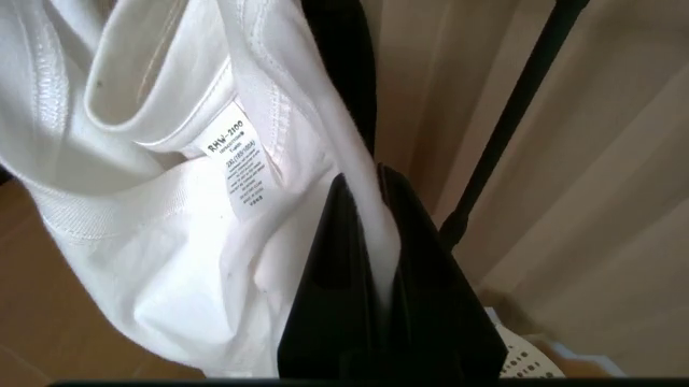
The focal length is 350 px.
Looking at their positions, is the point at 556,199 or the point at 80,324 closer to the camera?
the point at 556,199

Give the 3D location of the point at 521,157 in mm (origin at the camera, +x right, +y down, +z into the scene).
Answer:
(370, -79, 712)

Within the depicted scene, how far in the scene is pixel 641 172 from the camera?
2.028ft

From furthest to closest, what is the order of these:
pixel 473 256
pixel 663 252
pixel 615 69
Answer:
pixel 473 256
pixel 663 252
pixel 615 69

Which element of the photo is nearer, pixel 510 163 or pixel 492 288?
pixel 510 163

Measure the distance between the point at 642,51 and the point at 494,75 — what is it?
7.96 inches

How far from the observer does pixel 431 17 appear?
0.59m

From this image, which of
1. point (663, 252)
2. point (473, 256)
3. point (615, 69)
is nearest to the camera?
point (615, 69)

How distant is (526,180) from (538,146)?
0.10m

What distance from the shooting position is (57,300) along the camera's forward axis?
3.771ft

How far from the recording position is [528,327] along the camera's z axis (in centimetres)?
119.6

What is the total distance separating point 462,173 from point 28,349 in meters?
1.42

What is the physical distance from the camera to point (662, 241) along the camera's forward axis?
70.1 centimetres

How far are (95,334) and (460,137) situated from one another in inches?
50.22

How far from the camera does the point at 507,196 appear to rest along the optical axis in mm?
806

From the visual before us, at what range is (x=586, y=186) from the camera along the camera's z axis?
69.1cm

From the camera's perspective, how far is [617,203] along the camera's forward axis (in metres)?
0.69

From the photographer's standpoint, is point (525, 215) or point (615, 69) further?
point (525, 215)

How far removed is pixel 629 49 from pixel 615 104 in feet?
0.30

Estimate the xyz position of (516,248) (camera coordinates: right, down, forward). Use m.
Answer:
(0.465, 0.142, 0.923)

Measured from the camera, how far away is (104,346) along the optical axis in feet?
3.65

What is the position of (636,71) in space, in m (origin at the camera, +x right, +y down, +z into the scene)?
(0.440, -0.186, 0.510)

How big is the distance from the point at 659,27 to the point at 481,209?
1.608 ft
